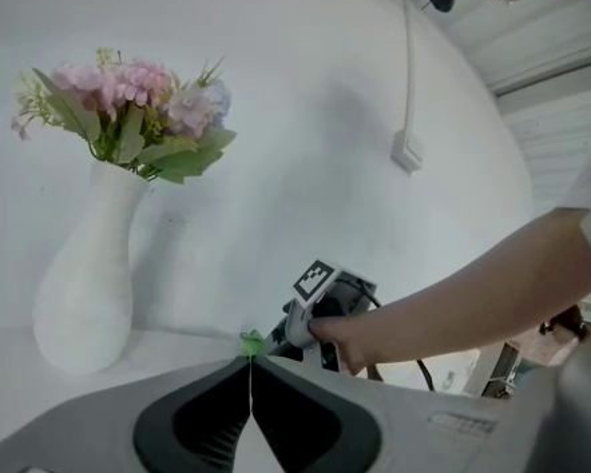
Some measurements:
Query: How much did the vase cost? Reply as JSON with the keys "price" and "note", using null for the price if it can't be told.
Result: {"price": null, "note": "The photo doesn't show what the vase cost."}
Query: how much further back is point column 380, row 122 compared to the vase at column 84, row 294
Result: 41.7 centimeters
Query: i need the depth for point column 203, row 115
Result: 11.2 centimeters
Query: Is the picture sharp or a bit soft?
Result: It is a bit soft, with fine details looking slightly blurred.
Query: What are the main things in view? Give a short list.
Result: Vase, flowers, an arm, a hand-held device with a square marker, gripper jaws, wall socket or switch
